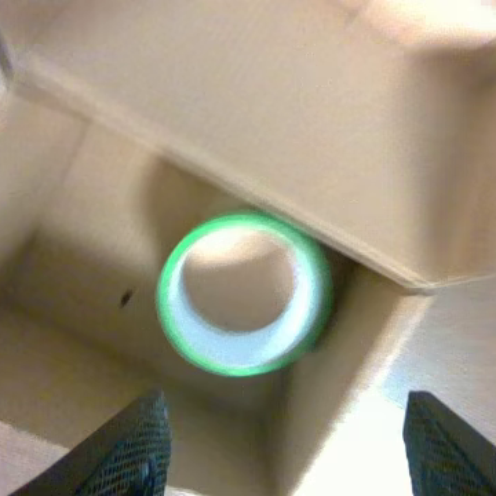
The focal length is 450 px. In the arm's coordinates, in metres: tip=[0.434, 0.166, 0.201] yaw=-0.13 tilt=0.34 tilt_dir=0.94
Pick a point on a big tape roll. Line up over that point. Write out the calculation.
Big tape roll: pixel (243, 295)
Where the gripper would land: (238, 256)
Gap right in the picture ≈ 0.004 m
Gap up in the picture ≈ -0.027 m
Picture right, in the arm's axes = (cos(yaw), sin(yaw)) = (cos(-0.13), sin(-0.13)) = (0.992, -0.130)
Picture up, in the arm's axes = (-sin(yaw), cos(yaw)) = (0.130, 0.992)
Move = gap right · picture right + gap up · picture up = 0.004 · (0.992, -0.130) + (-0.027) · (0.130, 0.992) = (0.000, -0.027) m
New position = tip + move = (0.434, 0.166) + (0.000, -0.027) = (0.434, 0.139) m
Distance to move = √(0.000² + (-0.027)²) = 0.027 m
Already lined up (within 0.02 m)? 0.027 ≥ 0.02, so no
